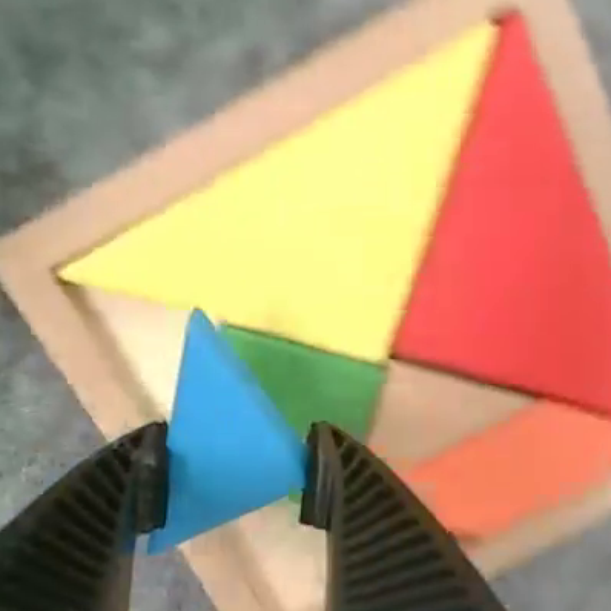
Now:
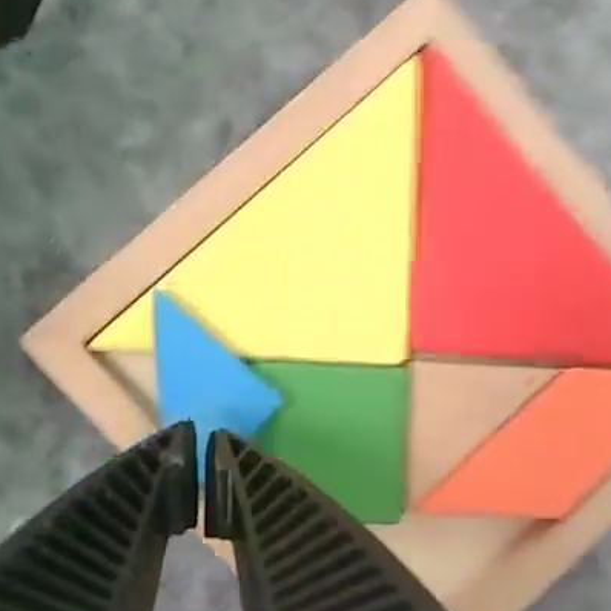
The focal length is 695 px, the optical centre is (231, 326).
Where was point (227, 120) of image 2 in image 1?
[262, 47]
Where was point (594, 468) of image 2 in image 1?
[539, 499]
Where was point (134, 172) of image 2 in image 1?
[143, 84]
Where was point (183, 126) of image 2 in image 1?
[210, 42]
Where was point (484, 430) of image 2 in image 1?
[443, 441]
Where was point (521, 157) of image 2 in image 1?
[573, 170]
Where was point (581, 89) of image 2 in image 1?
out of view
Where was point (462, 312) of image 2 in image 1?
[458, 323]
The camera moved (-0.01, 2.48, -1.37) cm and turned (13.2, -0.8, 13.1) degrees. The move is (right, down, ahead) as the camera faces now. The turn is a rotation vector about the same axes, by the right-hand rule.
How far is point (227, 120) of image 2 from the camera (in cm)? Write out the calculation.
Same point in image 1: (262, 47)
Lens distortion: small
Corrected for the turn = (262, 47) rotated by (-13.2, 0.8, -13.1) degrees = (227, 218)
Parallax in y = 218 - 120 = 98 px
Pixels from centre = 218 - 326 = -108 px
Depth = (focal length * move down - pixels from centre * move ahead) / parallax = (695 * 2.48 - (-108) * (-1.37)) / 98 = (1723.6 - 147.96) / 98 = 1575.64 / 98 = 16.1 cm
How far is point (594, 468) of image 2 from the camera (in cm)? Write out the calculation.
Same point in image 1: (539, 499)
Lens distortion: small
Corrected for the turn = (539, 499) rotated by (-13.2, 0.8, -13.1) degrees = (628, 598)
Parallax in y = 598 - 468 = 130 px
Pixels from centre = 598 - 326 = 272 px
Depth = (focal length * move down - pixels from centre * move ahead) / parallax = (695 * 2.48 - 272 * (-1.37)) / 130 = (1723.6 - (-372.64)) / 130 = 2096.24 / 130 = 16.1 cm
